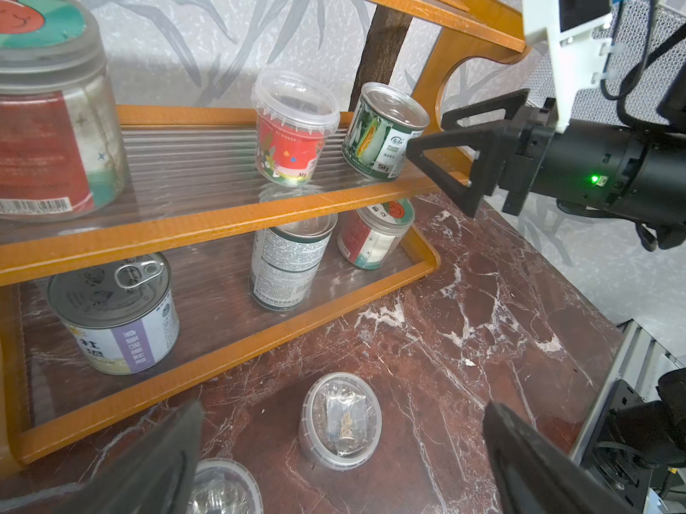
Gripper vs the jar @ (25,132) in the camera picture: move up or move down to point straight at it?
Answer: up
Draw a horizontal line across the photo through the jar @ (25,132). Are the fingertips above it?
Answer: no
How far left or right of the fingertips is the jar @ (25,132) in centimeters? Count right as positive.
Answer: -14.5
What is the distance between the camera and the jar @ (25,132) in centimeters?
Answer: 13.3
